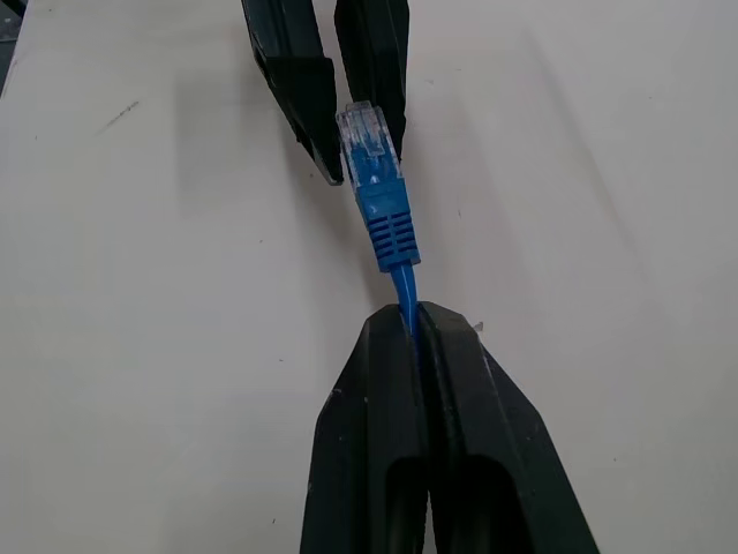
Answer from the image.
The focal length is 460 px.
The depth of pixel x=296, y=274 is 0.159 meters.
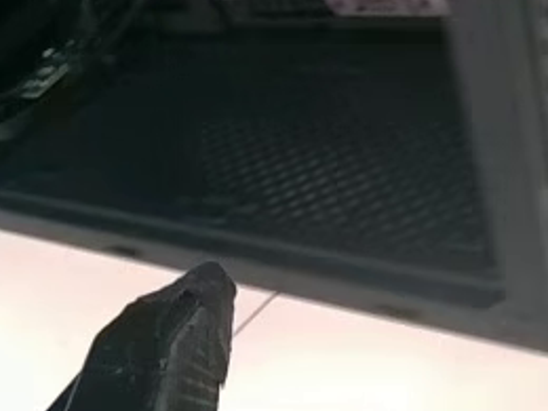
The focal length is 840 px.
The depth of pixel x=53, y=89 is 0.480 meters.
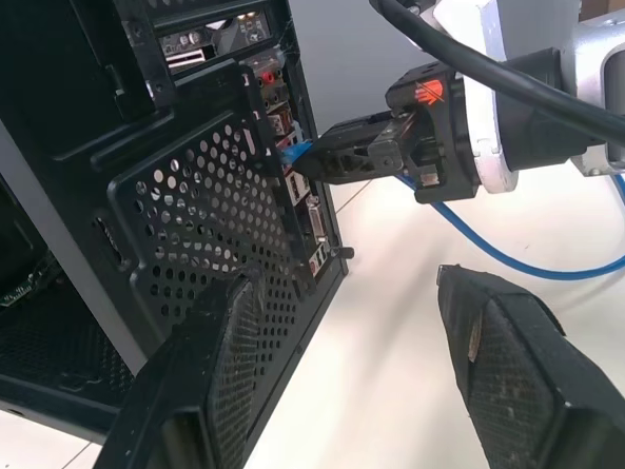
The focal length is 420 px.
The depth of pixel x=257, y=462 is 0.219 meters.
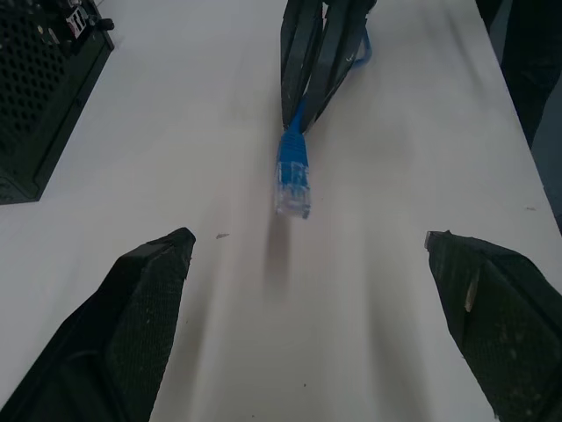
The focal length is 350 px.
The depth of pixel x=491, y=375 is 0.072 meters.
